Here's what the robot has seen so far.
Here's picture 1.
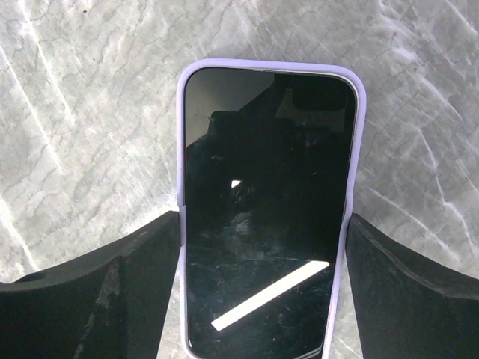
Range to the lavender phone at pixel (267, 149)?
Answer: 13.5cm or so.
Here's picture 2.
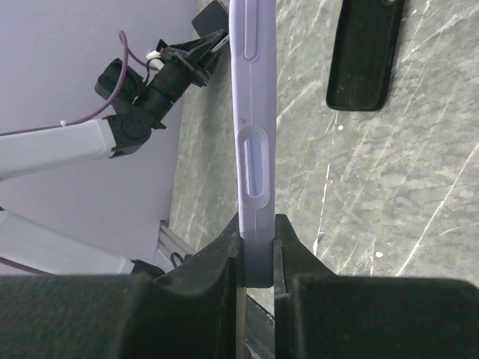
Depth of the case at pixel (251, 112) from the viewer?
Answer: Looks like 9.4cm.
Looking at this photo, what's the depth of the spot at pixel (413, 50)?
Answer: Depth: 28.2cm.
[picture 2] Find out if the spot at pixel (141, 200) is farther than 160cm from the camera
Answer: Nope.
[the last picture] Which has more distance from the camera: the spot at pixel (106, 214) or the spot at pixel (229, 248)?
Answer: Farther: the spot at pixel (106, 214)
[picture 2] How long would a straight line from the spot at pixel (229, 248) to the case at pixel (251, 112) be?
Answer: 4.1cm or so.
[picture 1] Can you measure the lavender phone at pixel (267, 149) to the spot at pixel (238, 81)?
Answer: I get 3.0cm.
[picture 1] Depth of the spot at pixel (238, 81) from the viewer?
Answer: Around 13.1cm.
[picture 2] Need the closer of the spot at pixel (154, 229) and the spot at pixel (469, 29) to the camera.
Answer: That's the spot at pixel (469, 29).
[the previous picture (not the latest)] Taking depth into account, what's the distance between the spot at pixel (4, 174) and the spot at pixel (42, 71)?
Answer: My estimate is 5.7cm.
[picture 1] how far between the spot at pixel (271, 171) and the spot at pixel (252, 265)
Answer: roughly 4.5cm
